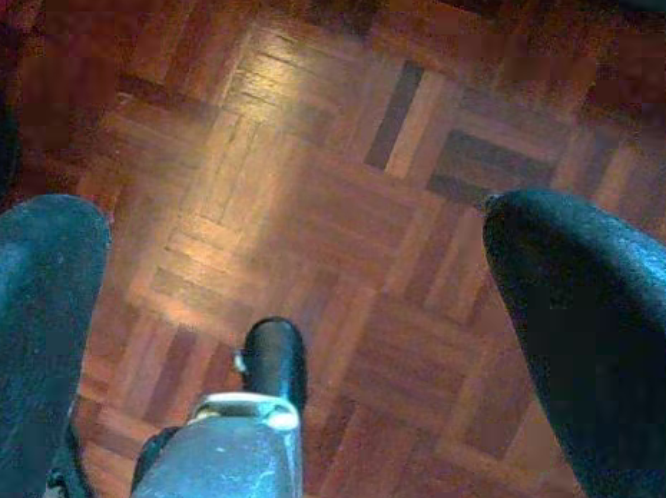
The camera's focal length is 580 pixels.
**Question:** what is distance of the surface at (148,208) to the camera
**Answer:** Approximately 66 cm

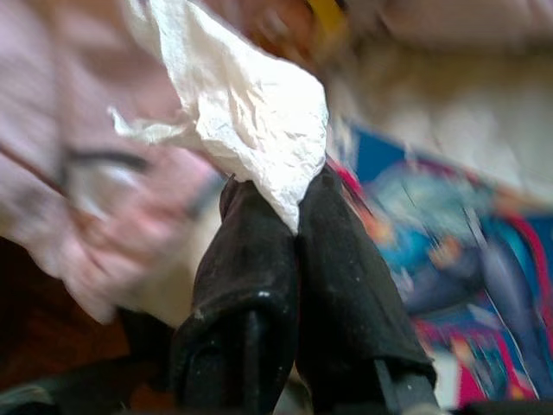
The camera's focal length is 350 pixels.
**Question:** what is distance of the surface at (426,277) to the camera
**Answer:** Approximately 20 cm

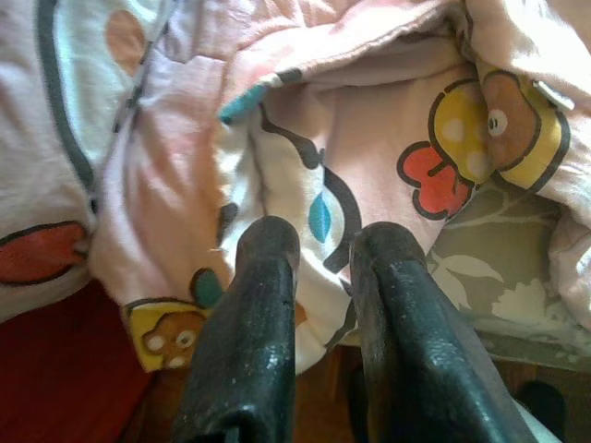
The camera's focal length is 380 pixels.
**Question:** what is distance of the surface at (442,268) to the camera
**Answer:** Approximately 25 cm

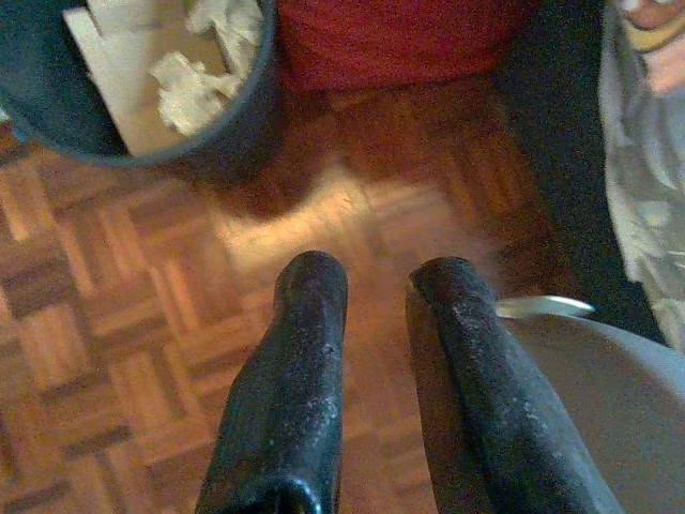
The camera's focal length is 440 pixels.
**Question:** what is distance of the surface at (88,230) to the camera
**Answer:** Approximately 69 cm

